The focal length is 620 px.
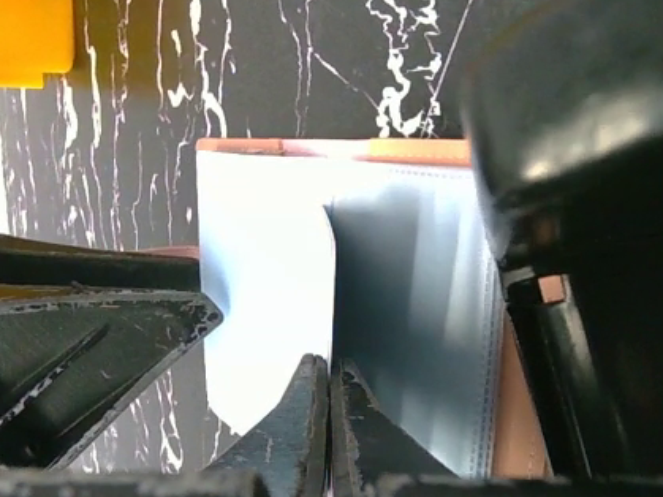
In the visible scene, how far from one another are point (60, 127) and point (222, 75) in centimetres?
22.4

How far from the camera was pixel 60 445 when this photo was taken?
19.4cm

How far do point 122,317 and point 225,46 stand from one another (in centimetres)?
9.9

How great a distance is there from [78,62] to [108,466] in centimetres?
25.2

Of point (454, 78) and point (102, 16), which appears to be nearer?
point (454, 78)

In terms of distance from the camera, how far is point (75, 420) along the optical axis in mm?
199

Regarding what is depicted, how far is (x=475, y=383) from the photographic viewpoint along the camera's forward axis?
137 millimetres

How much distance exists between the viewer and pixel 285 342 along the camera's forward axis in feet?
0.623

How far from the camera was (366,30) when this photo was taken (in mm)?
161

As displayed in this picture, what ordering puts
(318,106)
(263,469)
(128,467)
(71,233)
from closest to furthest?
(263,469) → (318,106) → (128,467) → (71,233)

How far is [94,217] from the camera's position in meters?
0.367

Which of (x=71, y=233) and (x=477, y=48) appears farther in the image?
(x=71, y=233)

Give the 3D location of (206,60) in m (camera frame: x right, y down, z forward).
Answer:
(-0.046, -0.068, 0.232)

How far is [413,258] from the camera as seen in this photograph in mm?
149

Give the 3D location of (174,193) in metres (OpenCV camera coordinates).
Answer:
(-0.067, -0.023, 0.268)

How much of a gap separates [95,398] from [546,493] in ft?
0.627

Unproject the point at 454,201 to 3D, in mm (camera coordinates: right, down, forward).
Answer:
(27, -10, 134)

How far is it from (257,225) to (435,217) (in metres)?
0.074

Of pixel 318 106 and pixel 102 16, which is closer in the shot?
pixel 318 106

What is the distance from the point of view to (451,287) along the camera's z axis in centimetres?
13.9

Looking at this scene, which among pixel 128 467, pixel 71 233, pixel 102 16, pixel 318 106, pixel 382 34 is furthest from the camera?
pixel 71 233

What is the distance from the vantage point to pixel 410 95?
0.493 feet

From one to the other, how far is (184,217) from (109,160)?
0.094 m
